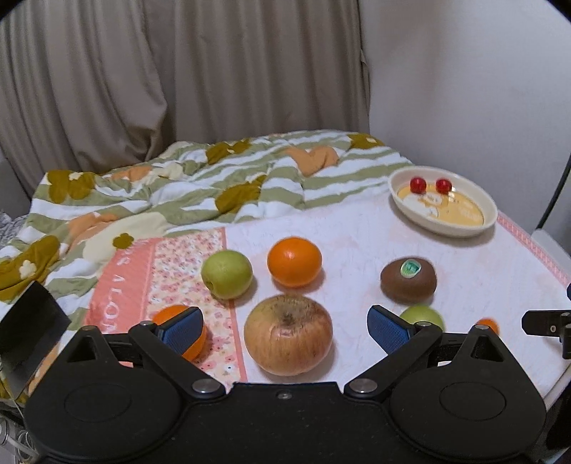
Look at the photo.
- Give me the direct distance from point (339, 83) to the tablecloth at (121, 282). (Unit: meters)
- ~1.502 m
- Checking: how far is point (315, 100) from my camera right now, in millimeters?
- ~1373 mm
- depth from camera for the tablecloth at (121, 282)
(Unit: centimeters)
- ~30.5 cm
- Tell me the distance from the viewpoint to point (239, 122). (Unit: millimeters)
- ~1337 mm
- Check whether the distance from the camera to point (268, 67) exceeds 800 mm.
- yes
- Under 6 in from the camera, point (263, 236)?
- no
